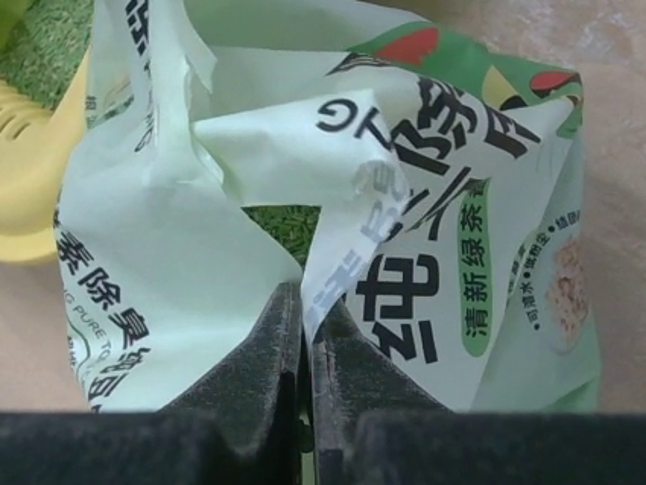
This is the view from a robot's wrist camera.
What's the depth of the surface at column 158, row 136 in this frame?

It's roughly 134 millimeters from the lens.

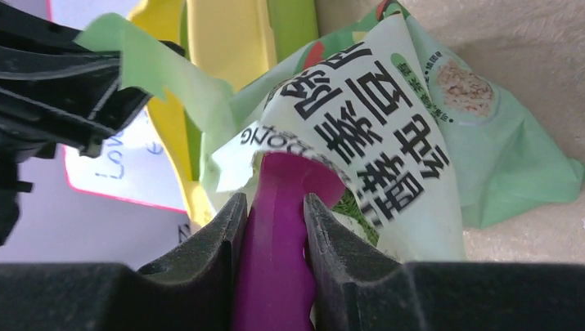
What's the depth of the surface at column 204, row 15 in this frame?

It's roughly 319 millimeters from the lens.

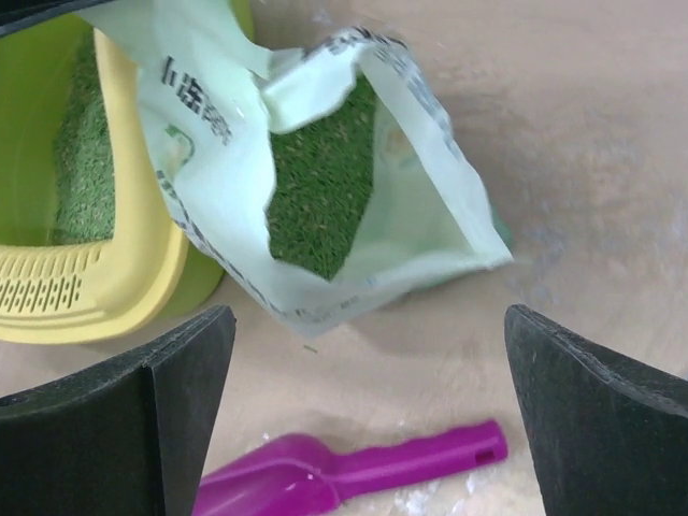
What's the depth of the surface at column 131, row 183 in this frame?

It's roughly 312 millimeters from the lens.

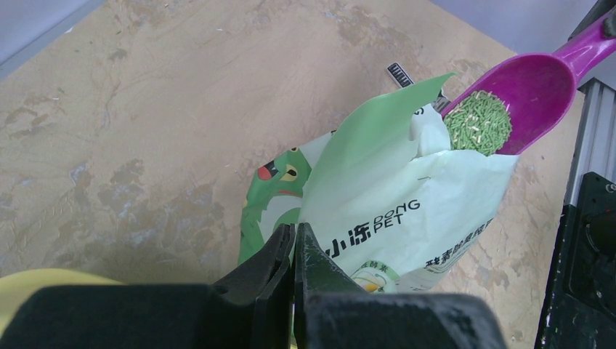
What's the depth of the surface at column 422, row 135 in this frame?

It's roughly 181 millimeters from the lens.

